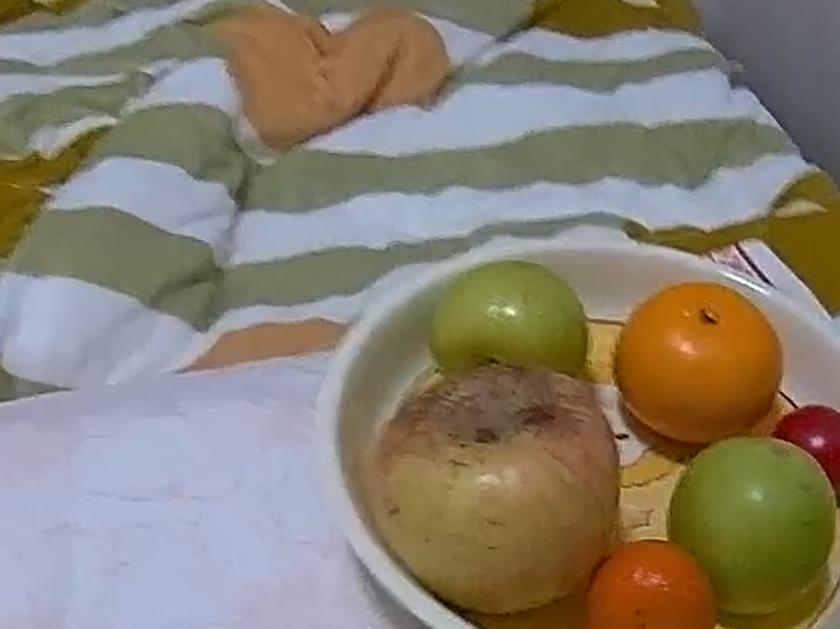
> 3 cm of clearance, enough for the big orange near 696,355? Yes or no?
no
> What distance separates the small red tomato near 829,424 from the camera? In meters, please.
0.335
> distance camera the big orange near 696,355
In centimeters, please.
33.7
